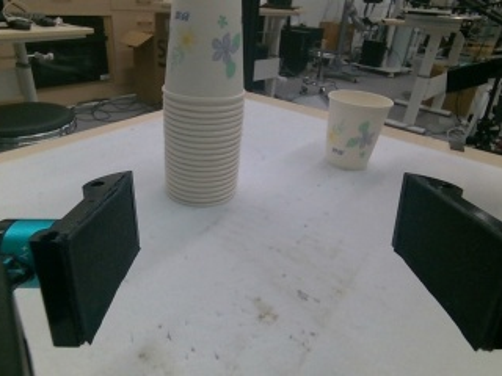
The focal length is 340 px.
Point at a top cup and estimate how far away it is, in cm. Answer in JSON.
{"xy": [204, 60], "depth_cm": 26.0}
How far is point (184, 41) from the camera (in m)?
0.258
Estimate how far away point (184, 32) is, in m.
0.255
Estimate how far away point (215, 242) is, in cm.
27.5
